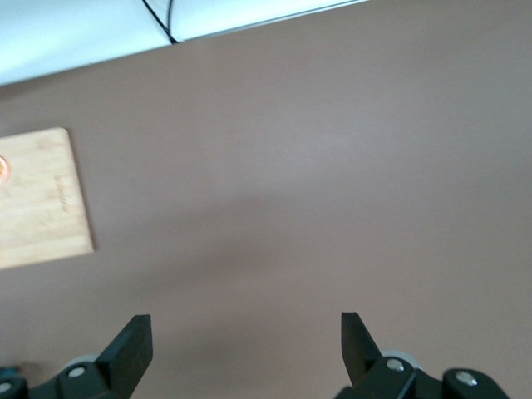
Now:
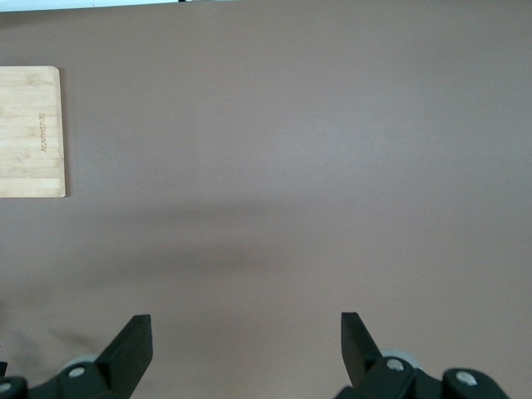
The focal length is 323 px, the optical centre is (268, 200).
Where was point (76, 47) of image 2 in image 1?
[80, 105]
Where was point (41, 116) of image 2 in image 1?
[57, 178]
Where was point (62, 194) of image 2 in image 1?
[90, 250]
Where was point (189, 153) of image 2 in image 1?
[206, 188]
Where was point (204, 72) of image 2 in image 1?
[207, 108]
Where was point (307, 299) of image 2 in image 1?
[345, 309]
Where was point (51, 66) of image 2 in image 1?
[58, 127]
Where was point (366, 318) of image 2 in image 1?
[406, 318]
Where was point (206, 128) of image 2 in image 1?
[218, 161]
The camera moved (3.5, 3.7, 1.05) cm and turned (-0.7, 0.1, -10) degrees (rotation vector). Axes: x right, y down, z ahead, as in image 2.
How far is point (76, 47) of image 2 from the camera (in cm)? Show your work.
In image 1: (80, 105)
Lens distortion: small
With the camera's turn undone = (80, 105) rotated by (0.7, -0.1, 10) degrees = (98, 69)
Parallax in x = 98 - 76 = 22 px
Pixels from centre = 98 - 268 = -170 px
Depth = (focal length · move right - pixels from centre · move ahead) / parallax = (323 · 3.5 - (-170) · 1.05) / 22 = (1130.5 - (-178.5)) / 22 = 1309 / 22 = 59.5 cm
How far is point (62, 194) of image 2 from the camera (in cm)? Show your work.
In image 1: (90, 250)
Lens distortion: small
With the camera's turn undone = (90, 250) rotated by (0.7, -0.1, 10) degrees = (84, 214)
Parallax in x = 84 - 62 = 22 px
Pixels from centre = 84 - 268 = -184 px
Depth = (focal length · move right - pixels from centre · move ahead) / parallax = (323 · 3.5 - (-184) · 1.05) / 22 = (1130.5 - (-193.2)) / 22 = 1323.7 / 22 = 60.2 cm
